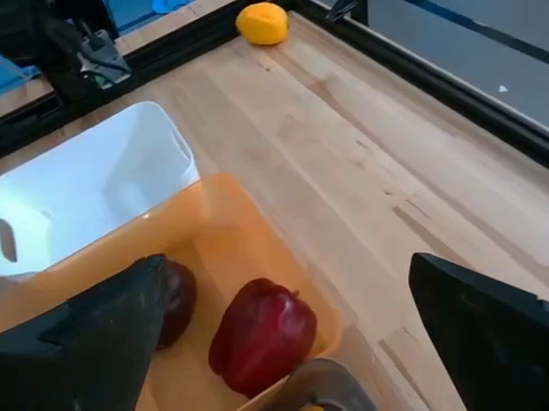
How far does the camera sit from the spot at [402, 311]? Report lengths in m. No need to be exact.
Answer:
0.30 m
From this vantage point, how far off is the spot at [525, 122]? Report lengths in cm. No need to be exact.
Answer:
37 cm
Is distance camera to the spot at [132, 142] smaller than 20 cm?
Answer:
no
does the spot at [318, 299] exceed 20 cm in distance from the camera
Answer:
yes
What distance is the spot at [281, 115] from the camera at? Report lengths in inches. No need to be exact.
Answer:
18 in
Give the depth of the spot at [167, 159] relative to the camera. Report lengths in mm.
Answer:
417 mm
